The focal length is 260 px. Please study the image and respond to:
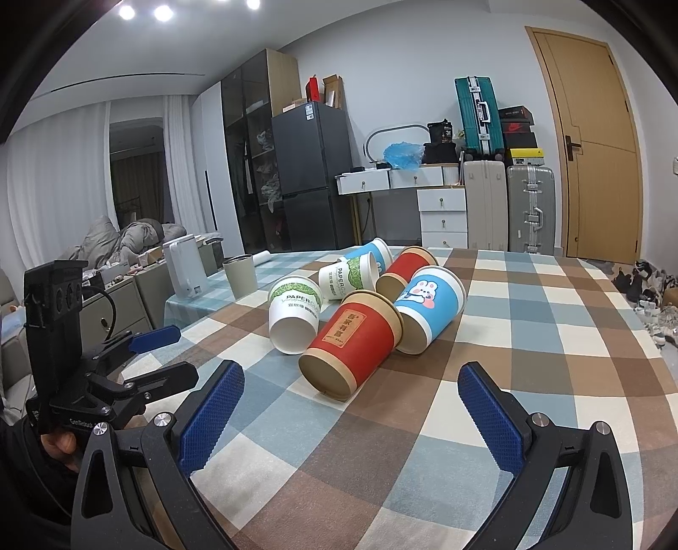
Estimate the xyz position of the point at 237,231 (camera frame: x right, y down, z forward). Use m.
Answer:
(-1.392, -0.740, 2.961)

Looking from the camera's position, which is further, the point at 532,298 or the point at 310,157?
the point at 310,157

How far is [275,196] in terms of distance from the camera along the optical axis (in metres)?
2.567

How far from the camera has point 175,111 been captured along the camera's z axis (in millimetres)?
2327

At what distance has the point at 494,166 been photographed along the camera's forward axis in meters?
1.426

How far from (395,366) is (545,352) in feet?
0.554

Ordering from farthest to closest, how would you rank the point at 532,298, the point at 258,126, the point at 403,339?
1. the point at 258,126
2. the point at 532,298
3. the point at 403,339

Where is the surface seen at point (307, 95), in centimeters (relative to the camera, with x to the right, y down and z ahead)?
(-41.9, -197.8, 206.6)

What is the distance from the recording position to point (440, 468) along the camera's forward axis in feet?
0.459

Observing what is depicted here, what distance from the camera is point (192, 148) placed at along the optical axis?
272.5 cm

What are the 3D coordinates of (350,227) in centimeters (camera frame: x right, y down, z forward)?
(1.4, -59.0, 237.8)

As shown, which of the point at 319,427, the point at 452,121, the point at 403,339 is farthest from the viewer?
the point at 452,121

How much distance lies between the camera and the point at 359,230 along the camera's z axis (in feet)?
8.101

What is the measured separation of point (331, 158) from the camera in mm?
2060

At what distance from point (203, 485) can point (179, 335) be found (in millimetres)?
139

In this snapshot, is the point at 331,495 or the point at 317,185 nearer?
the point at 331,495

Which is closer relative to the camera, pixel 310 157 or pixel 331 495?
pixel 331 495

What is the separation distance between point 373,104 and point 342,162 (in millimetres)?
685

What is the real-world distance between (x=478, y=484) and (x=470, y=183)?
1851mm

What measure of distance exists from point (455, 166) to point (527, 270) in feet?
5.034

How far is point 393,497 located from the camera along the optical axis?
0.413 feet

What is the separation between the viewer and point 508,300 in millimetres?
336

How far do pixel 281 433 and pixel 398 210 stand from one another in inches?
90.64
